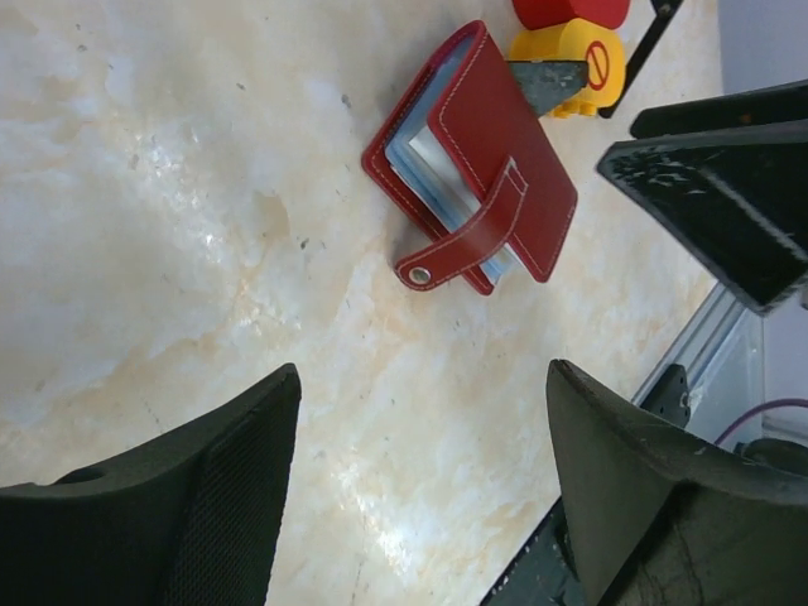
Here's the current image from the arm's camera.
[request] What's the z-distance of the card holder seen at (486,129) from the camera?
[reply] About 22.8 centimetres
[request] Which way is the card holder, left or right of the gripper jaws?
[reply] Right
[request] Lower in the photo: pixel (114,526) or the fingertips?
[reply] Pixel (114,526)
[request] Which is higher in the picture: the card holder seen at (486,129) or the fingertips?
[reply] The card holder seen at (486,129)
